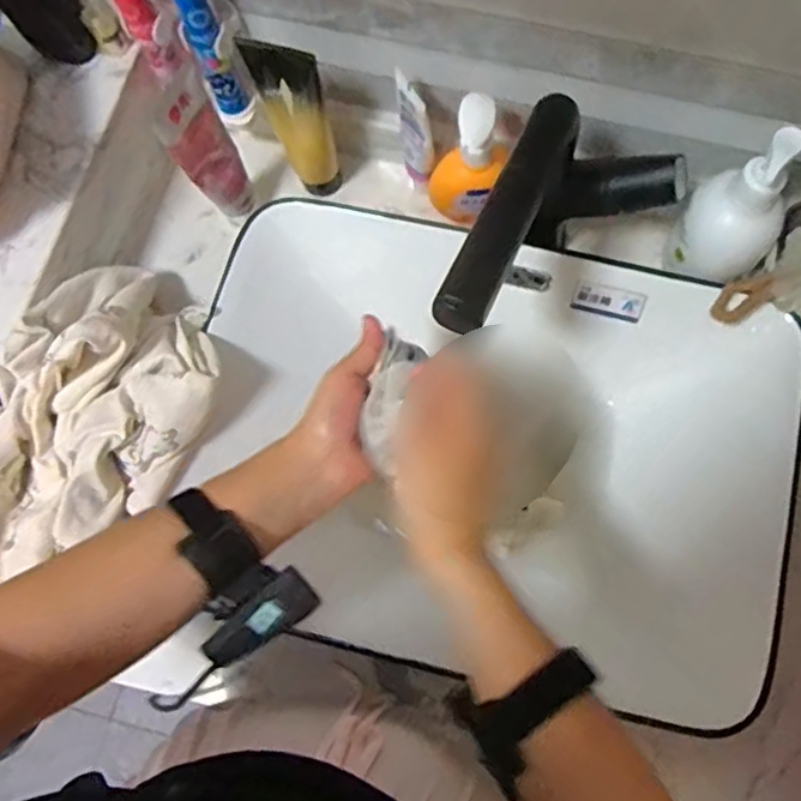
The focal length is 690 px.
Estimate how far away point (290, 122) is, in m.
0.550
